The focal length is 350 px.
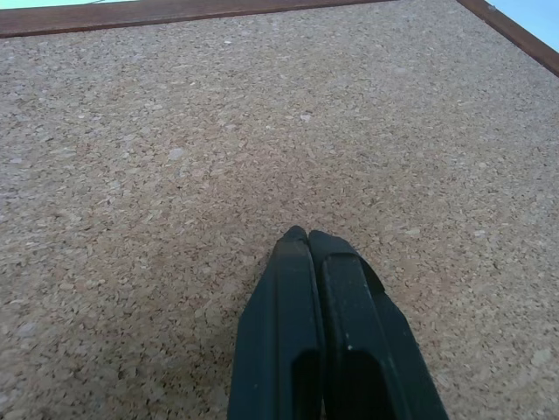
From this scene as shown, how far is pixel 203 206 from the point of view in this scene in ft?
0.350

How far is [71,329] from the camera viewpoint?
0.082 meters

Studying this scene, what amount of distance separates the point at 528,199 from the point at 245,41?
0.138m

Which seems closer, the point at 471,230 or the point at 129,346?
the point at 129,346

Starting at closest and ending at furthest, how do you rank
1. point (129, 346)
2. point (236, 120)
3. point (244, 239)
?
point (129, 346) < point (244, 239) < point (236, 120)

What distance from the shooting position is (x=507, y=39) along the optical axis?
0.673ft

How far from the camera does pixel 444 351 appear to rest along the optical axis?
3.64 inches

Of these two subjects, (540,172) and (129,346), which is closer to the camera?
(129,346)

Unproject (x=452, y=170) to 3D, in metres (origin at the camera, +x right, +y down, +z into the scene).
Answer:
(0.067, -0.016, 0.133)

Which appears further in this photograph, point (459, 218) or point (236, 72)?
point (236, 72)

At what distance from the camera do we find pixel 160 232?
0.100m

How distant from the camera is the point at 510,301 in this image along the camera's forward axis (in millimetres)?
104

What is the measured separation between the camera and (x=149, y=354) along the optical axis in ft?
0.269

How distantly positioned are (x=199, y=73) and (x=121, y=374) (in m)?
0.114

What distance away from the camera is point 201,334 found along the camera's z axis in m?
0.086

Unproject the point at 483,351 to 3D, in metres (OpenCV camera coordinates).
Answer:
(0.056, 0.038, 0.094)

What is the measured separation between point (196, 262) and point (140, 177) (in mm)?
35

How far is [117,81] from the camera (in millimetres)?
133

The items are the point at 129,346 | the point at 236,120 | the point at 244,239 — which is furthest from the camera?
the point at 236,120

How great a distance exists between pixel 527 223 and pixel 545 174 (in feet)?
0.108

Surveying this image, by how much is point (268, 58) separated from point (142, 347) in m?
0.130

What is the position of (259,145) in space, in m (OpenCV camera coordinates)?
(-0.007, -0.024, 0.125)

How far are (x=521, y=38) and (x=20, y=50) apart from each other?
0.855 feet
